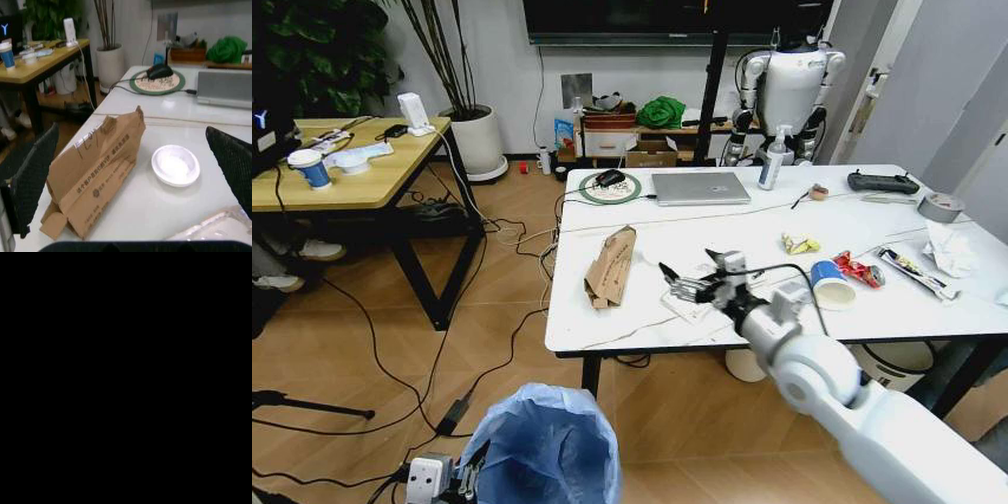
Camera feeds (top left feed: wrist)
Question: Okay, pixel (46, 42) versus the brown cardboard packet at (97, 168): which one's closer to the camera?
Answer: brown cardboard packet at (97, 168)

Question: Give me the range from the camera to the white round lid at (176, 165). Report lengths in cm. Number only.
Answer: 36.6

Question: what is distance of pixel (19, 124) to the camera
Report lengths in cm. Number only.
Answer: 185.0

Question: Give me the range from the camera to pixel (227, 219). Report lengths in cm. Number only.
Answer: 28.0

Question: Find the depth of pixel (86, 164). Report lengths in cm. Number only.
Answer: 32.1

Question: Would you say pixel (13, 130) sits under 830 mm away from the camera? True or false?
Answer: false

